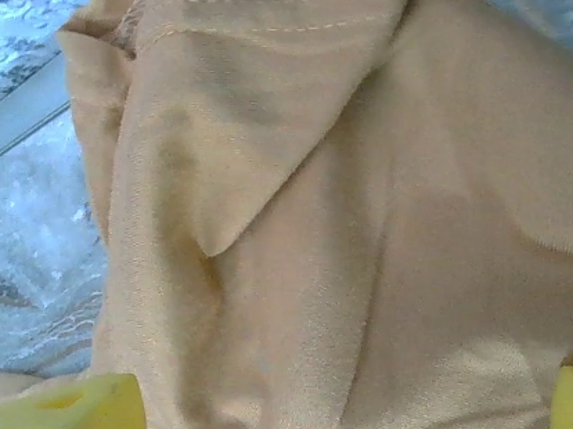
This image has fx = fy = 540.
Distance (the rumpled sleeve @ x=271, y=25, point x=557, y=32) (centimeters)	5.3
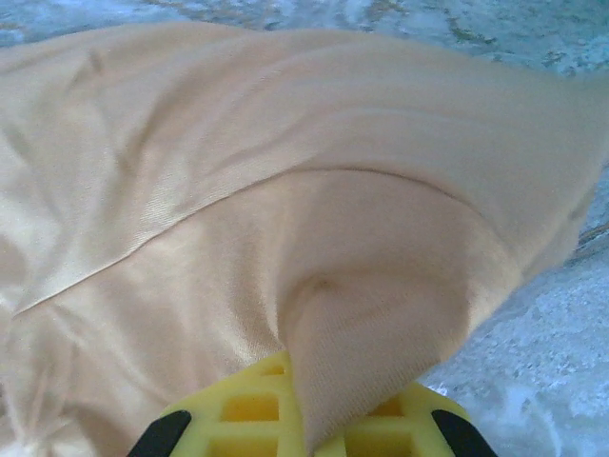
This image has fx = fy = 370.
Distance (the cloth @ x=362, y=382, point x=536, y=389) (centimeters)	11.1
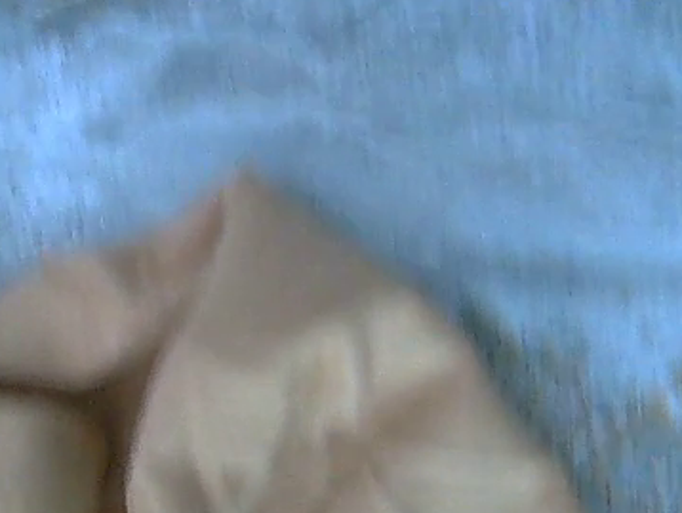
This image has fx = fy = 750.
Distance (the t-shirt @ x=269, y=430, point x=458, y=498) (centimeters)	3.7
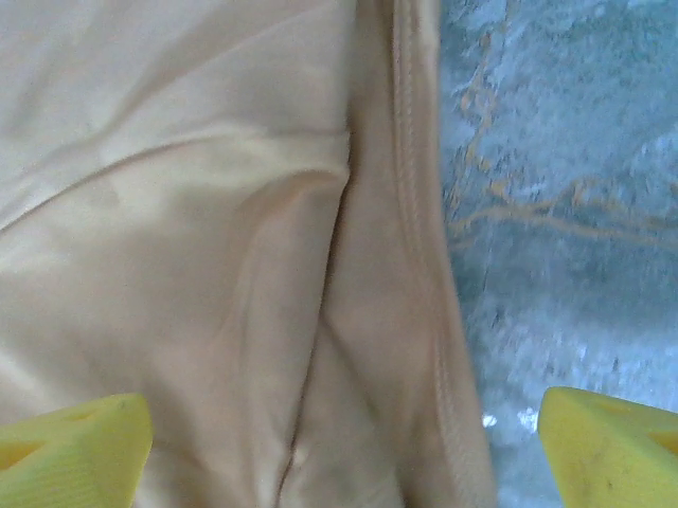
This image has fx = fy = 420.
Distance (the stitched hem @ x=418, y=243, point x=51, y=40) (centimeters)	13.2
